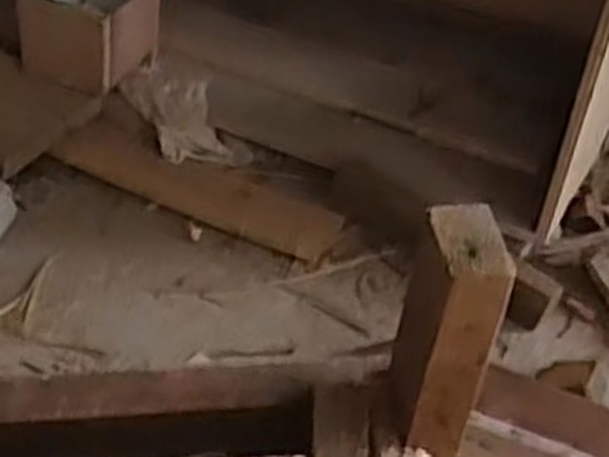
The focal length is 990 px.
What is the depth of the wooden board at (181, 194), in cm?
123.4
